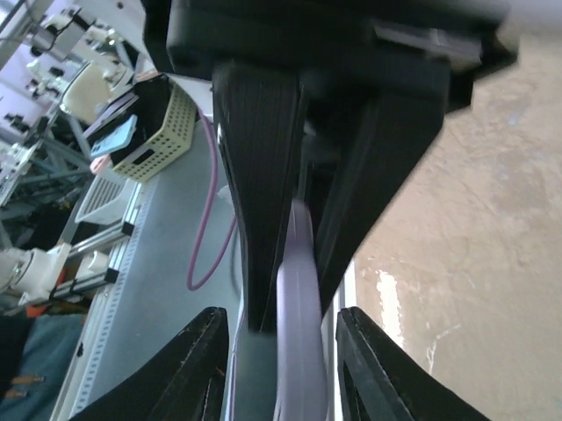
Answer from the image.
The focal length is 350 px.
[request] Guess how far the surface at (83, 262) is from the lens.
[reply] I'd estimate 0.850 metres.
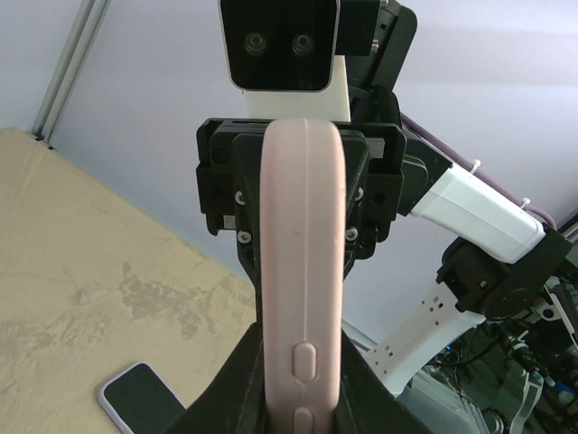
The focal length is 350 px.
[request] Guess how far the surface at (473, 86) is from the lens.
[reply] I'd estimate 0.663 metres.
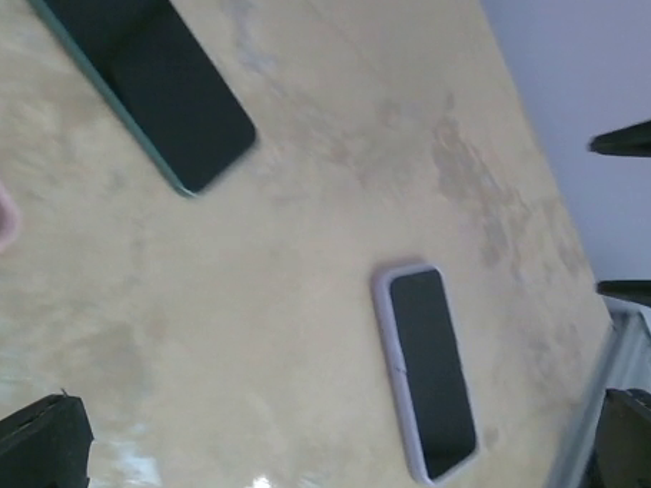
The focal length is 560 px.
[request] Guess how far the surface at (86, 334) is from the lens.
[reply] I'd estimate 0.259 metres.
